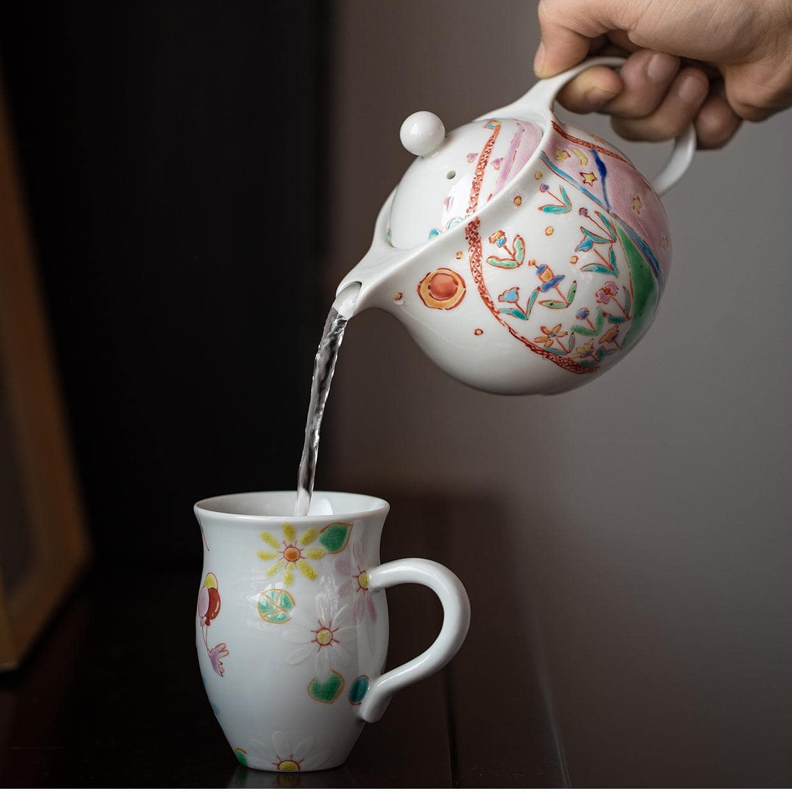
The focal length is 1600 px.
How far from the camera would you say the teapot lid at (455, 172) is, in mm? The camera is 628 mm from the teapot lid at (455, 172).
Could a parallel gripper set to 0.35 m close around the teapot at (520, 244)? Yes.
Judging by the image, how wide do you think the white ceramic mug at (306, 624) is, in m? 0.105 m or so.
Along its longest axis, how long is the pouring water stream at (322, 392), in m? Estimated 0.097 m.
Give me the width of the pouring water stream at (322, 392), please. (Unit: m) Approximately 0.007 m.
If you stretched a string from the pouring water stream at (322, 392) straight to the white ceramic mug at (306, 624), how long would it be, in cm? Somewhere around 10.7 cm.
